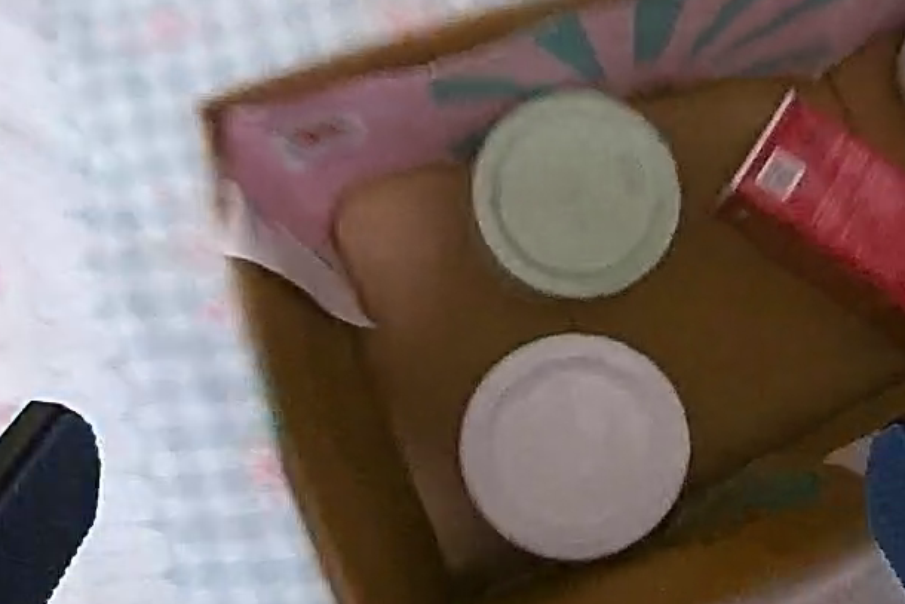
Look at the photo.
From the camera's view, to reach the red carton @ (862, 214), which way must the white-lidded jar @ (573, 447) travel horizontally?
right
To bring the red carton @ (862, 214) to the pale-green-lidded jar @ (573, 186), is the motion to the right or to the left in the image?
left
Tell me if the white-lidded jar @ (573, 447) is up or down from the red carton @ (862, 214) in this photo.
down
On the screen, to get to the pale-green-lidded jar @ (573, 186), which vertical direction does the white-lidded jar @ (573, 447) need to take?
up
I'm curious, is the white-lidded jar @ (573, 447) narrower than 13cm? Return a boolean.
true
Fingers open to 3cm. Is the pale-green-lidded jar @ (573, 186) narrow enough for them? Return a boolean.
false
